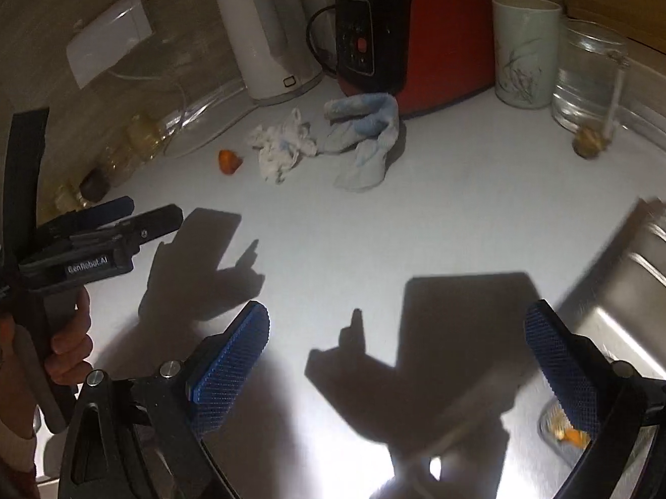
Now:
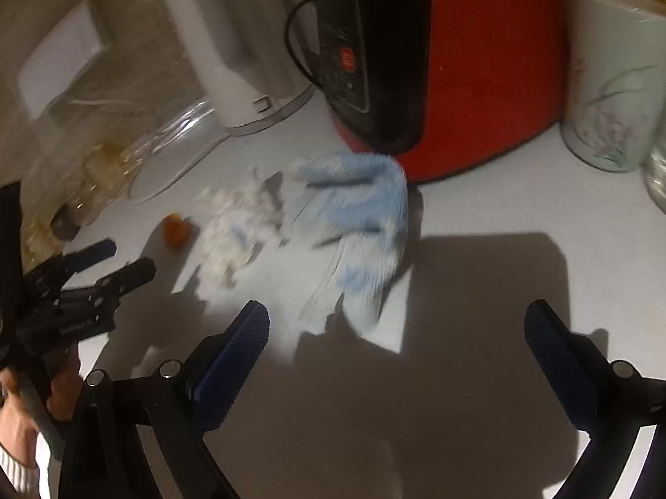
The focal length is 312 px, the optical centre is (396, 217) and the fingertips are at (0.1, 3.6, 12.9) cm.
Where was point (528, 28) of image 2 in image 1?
[465, 25]
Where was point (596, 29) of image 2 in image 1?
[505, 22]
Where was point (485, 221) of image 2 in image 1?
[444, 135]
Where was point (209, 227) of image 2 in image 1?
[265, 146]
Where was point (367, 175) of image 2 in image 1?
[375, 105]
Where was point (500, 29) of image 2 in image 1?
[449, 27]
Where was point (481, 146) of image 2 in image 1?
[441, 95]
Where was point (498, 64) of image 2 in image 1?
[449, 46]
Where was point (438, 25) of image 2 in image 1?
[414, 25]
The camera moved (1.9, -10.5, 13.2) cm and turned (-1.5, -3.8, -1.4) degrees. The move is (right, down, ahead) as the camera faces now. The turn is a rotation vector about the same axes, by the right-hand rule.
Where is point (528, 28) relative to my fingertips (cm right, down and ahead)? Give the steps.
Match in image 1: (465, 25)
Lens distortion: too large to triangulate
Depth ≈ 16.8 cm
Right of the camera ≈ 8.9 cm
Down from the camera ≈ -12.7 cm
From the fingertips = (right, down, depth) - fingertips = (8.9, -12.7, 16.8) - (0.1, 3.6, 12.9) = (8.8, -16.3, 3.9) cm
Between the fingers? no
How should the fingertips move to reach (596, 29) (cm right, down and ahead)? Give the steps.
Match in image 1: (505, 22)
Lens distortion: too large to triangulate
Depth ≈ 14.8 cm
Right of the camera ≈ 13.4 cm
Down from the camera ≈ -12.6 cm
From the fingertips = (right, down, depth) - fingertips = (13.4, -12.6, 14.8) - (0.1, 3.6, 12.9) = (13.3, -16.2, 1.9) cm
Between the fingers? no
